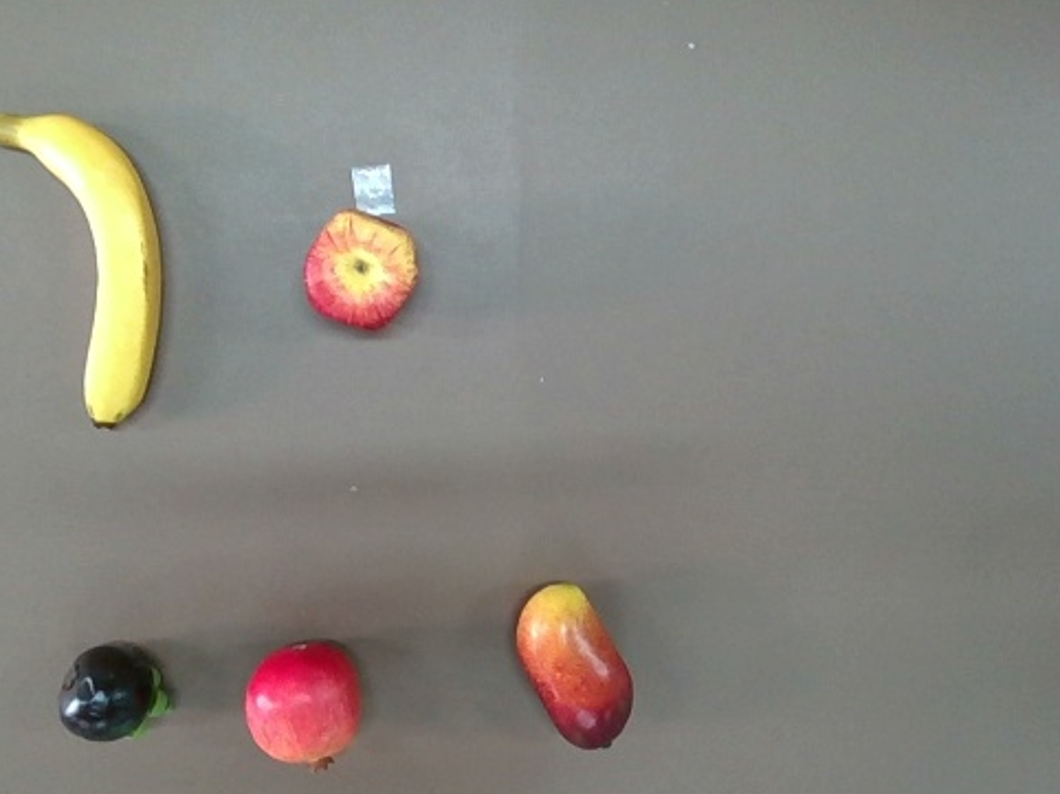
Ranked by vertical place in the image, with rank 1 nearest the top edge, which of the banana or the apple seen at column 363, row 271 has the lower-numbered rank?
Options: the banana | the apple
Answer: the banana
A person facing the same way as the camera: which side of the banana is the apple on for them, right or left?
Options: left | right
Answer: right
Moving sideways, through which edge could the apple leave the frame only after the longer trip: right or left?
Options: right | left
Answer: right
With a gradient filter shading the upper part of the frame, which of the banana or the apple receives heavier shading?
Options: the banana | the apple
Answer: the banana
